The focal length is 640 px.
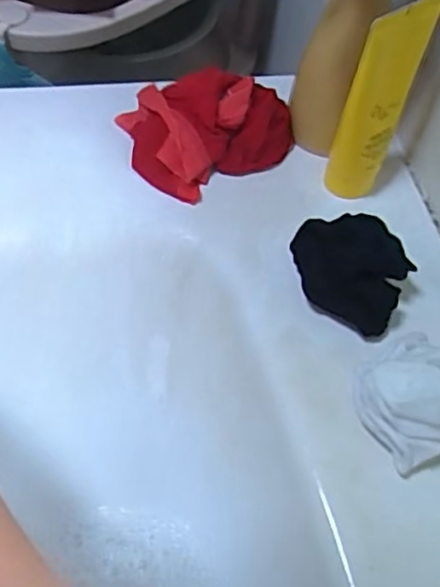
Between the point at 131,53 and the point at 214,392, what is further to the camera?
the point at 131,53

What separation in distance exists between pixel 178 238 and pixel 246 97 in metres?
0.125

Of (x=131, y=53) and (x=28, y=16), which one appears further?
(x=131, y=53)

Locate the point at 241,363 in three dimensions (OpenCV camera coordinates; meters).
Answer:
(0.014, 0.048, 0.444)

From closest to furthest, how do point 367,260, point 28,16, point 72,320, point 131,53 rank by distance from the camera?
point 367,260 → point 72,320 → point 28,16 → point 131,53

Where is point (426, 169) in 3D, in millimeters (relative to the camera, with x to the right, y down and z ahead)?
(161, -97, 503)

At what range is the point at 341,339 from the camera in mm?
432

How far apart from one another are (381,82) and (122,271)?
8.53 inches

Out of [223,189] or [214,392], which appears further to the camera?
[223,189]

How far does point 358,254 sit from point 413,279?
0.235ft

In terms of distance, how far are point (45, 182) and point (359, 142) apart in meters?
0.231

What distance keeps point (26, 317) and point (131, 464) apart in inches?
5.11

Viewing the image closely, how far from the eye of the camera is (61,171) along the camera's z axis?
1.574 feet

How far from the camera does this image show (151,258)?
0.464m

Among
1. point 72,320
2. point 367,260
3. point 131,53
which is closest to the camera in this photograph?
point 367,260

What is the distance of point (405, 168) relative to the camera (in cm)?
51.4

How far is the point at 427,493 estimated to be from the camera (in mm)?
384

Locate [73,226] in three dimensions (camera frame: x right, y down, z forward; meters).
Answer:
(-0.106, -0.049, 0.457)

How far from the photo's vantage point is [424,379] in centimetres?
36.7

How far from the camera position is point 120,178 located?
0.490 meters

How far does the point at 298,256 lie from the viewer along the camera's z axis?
17.05 inches

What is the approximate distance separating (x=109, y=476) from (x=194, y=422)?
7.4 centimetres

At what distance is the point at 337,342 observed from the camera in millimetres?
431
